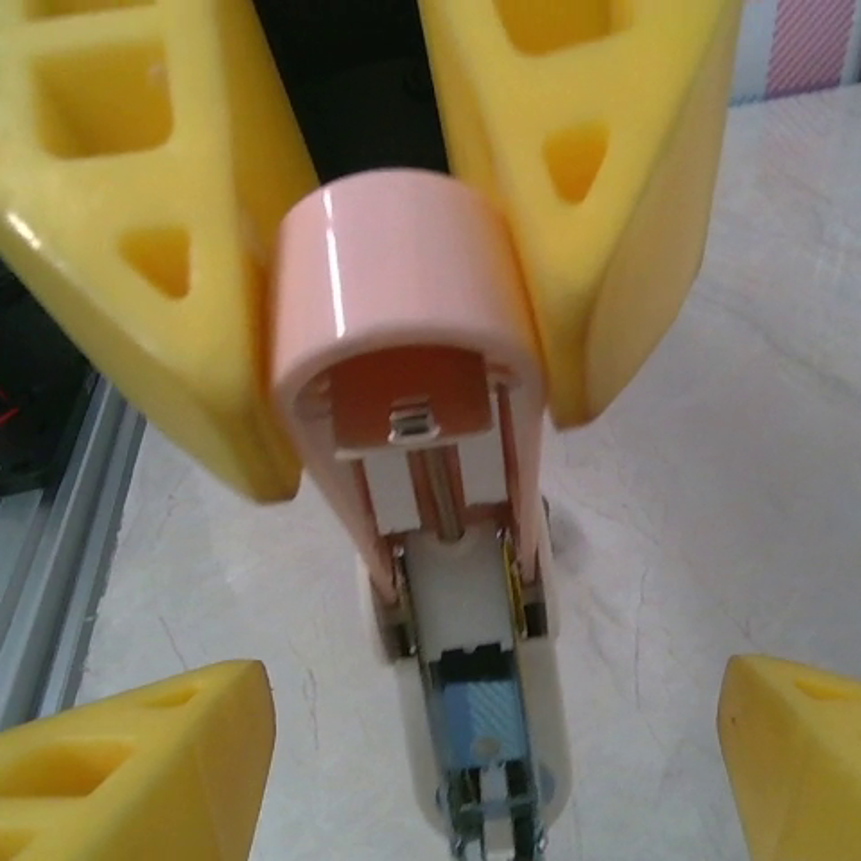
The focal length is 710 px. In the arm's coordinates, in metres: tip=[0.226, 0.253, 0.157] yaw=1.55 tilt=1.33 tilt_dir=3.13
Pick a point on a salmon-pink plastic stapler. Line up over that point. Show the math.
Salmon-pink plastic stapler: pixel (393, 296)
Where the gripper would land: (494, 698)
Error right in the picture ≈ -0.002 m
Error up in the picture ≈ -0.005 m (as if seen from straight overhead; perspective puts the point's pixel above the landing spot)
Picture right, in the arm's axes = (cos(yaw), sin(yaw)) = (cos(1.55), sin(1.55)) = (0.021, 1.000)
Picture up, in the arm's axes = (-sin(yaw), cos(yaw)) = (-1.000, 0.021)
Move = error right × picture right + error up × picture up = -0.002 × (0.021, 1.000) + (-0.005) × (-1.000, 0.021) = (0.005, -0.002) m
New position = tip + move = (0.226, 0.253) + (0.005, -0.002) = (0.231, 0.251) m
Distance to move = √(0.005² + (-0.002)²) = 0.005 m
Lined up to begin with (within 0.02 m)? 0.005 < 0.02, so yes
